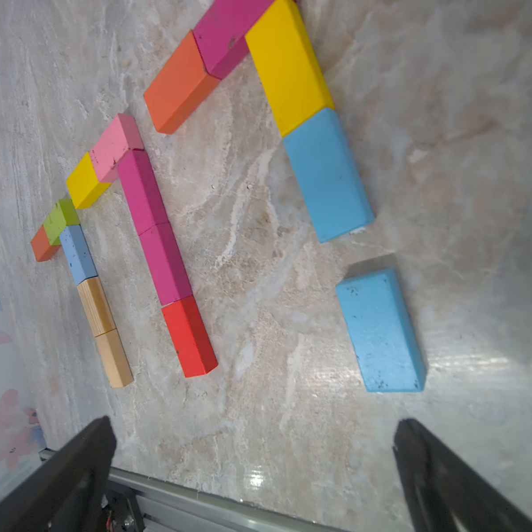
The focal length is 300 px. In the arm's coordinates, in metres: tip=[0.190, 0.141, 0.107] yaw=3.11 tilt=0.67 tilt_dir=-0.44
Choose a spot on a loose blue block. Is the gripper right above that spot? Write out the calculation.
Loose blue block: pixel (382, 330)
Spot straight below the gripper: (353, 338)
Gap right in the picture ≈ 0.014 m
Gap up in the picture ≈ 0.008 m
Picture right, in the arm's axes = (cos(yaw), sin(yaw)) = (cos(3.11), sin(3.11)) = (-1.000, 0.032)
Picture up, in the arm's axes = (-sin(yaw), cos(yaw)) = (-0.032, -1.000)
Move = gap right × picture right + gap up × picture up = 0.014 × (-1.000, 0.032) + 0.008 × (-0.032, -1.000) = (-0.014, -0.008) m
New position = tip + move = (0.190, 0.141) + (-0.014, -0.008) = (0.176, 0.133) m
Distance to move = √((-0.014)² + (-0.008)²) = 0.016 m
Lined up (within 0.02 m)? 0.016 < 0.02, so yes
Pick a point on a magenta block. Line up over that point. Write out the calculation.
Magenta block: pixel (221, 37)
Spot straight below the gripper: (353, 338)
Gap right in the picture ≈ -0.089 m
Gap up in the picture ≈ 0.155 m
Picture right, in the arm's axes = (cos(yaw), sin(yaw)) = (cos(3.11), sin(3.11)) = (-1.000, 0.032)
Picture up, in the arm's axes = (-sin(yaw), cos(yaw)) = (-0.032, -1.000)
Move = gap right × picture right + gap up × picture up = -0.089 × (-1.000, 0.032) + 0.155 × (-0.032, -1.000) = (0.084, -0.158) m
New position = tip + move = (0.190, 0.141) + (0.084, -0.158) = (0.274, -0.017) m
Distance to move = √(0.084² + (-0.158)²) = 0.179 m
Lined up before the move (within 0.02 m)? 0.179 ≥ 0.02, so no
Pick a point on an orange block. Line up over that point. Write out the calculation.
Orange block: pixel (180, 84)
Spot straight below the gripper: (353, 338)
Gap right in the picture ≈ -0.125 m
Gap up in the picture ≈ 0.138 m
Picture right, in the arm's axes = (cos(yaw), sin(yaw)) = (cos(3.11), sin(3.11)) = (-1.000, 0.032)
Picture up, in the arm's axes = (-sin(yaw), cos(yaw)) = (-0.032, -1.000)
Move = gap right × picture right + gap up × picture up = -0.125 × (-1.000, 0.032) + 0.138 × (-0.032, -1.000) = (0.121, -0.142) m
New position = tip + move = (0.190, 0.141) + (0.121, -0.142) = (0.311, -0.001) m
Distance to move = √(0.121² + (-0.142)²) = 0.187 m
Lined up before the move (within 0.02 m)? 0.187 ≥ 0.02, so no
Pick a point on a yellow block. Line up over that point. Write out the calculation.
Yellow block: pixel (284, 64)
Spot straight below the gripper: (353, 338)
Gap right in the picture ≈ -0.045 m
Gap up in the picture ≈ 0.133 m
Picture right, in the arm's axes = (cos(yaw), sin(yaw)) = (cos(3.11), sin(3.11)) = (-1.000, 0.032)
Picture up, in the arm's axes = (-sin(yaw), cos(yaw)) = (-0.032, -1.000)
Move = gap right × picture right + gap up × picture up = -0.045 × (-1.000, 0.032) + 0.133 × (-0.032, -1.000) = (0.041, -0.134) m
New position = tip + move = (0.190, 0.141) + (0.041, -0.134) = (0.231, 0.007) m
Distance to move = √(0.041² + (-0.134)²) = 0.140 m
Lined up before the move (within 0.02 m)? 0.140 ≥ 0.02, so no
